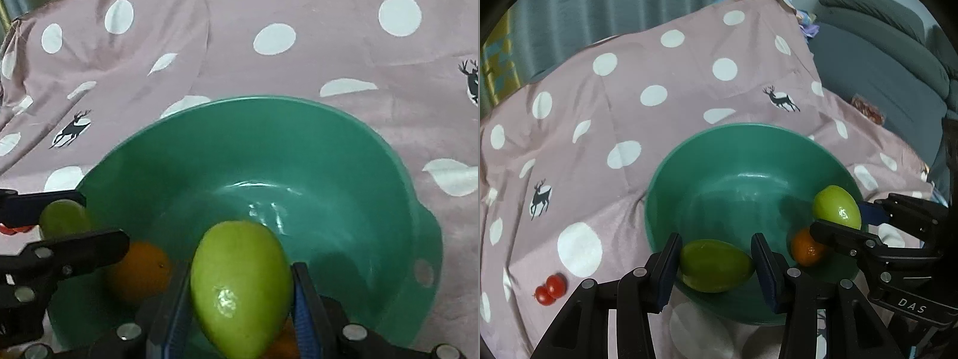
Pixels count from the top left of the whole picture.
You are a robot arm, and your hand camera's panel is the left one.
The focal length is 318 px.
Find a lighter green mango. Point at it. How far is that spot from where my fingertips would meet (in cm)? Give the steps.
Where the fingertips would meet: pixel (247, 279), depth ≈ 12.9 cm
Lighter green mango: pixel (240, 294), depth ≈ 9.5 cm
Forward = object depth − fingertip depth = 9.5 − 12.9 = -3.4 cm
Right of the fingertips ≈ -0.2 cm
Down from the fingertips ≈ -0.5 cm
Distance = √(forward² + right² + down²) = √((-3.4)² + (-0.2)² + (-0.5)²) = 3.4 cm
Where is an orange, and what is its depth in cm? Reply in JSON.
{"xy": [139, 271], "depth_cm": 18.7}
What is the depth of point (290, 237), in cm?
22.6
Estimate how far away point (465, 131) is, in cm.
26.8
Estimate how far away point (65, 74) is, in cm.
59.4
